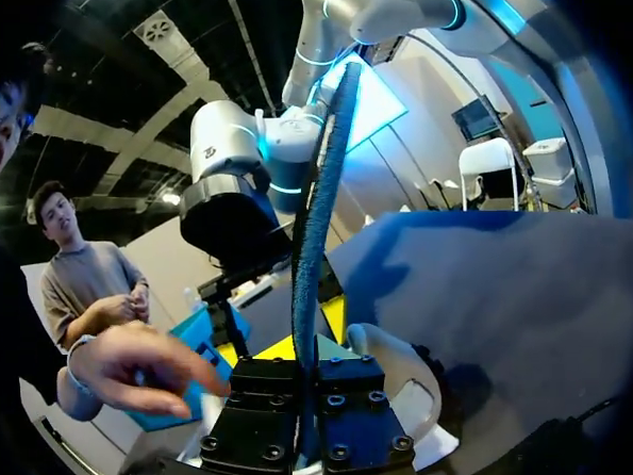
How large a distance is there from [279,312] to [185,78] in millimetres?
4411

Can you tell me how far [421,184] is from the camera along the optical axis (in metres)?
1.90

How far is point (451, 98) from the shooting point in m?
1.89

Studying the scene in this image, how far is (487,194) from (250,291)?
2.69m

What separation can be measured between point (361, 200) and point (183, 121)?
420.3 cm

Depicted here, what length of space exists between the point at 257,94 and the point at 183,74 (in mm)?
1955

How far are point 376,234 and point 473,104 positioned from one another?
2.00m

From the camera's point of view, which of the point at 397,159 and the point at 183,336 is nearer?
the point at 183,336

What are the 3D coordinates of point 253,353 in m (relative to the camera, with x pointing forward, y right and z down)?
(0.454, -0.143, 0.264)

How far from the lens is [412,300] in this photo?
0.30 meters

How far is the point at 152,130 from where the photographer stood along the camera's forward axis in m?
3.26

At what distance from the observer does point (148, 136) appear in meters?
3.31

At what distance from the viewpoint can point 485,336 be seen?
160 millimetres

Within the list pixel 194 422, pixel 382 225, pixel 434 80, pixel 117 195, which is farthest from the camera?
pixel 117 195

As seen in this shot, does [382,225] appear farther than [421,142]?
No

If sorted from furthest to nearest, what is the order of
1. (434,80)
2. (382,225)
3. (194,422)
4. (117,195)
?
(117,195) → (434,80) → (382,225) → (194,422)

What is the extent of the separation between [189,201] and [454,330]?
11.11 inches

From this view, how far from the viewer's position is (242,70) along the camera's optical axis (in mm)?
3466

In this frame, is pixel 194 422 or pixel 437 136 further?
pixel 437 136

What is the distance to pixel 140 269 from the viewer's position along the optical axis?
191.7cm

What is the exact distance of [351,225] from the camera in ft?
7.31

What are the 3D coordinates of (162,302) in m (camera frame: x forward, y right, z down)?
(1.976, -1.693, 0.701)

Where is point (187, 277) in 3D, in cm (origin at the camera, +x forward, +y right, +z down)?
(226.2, -148.0, 44.6)
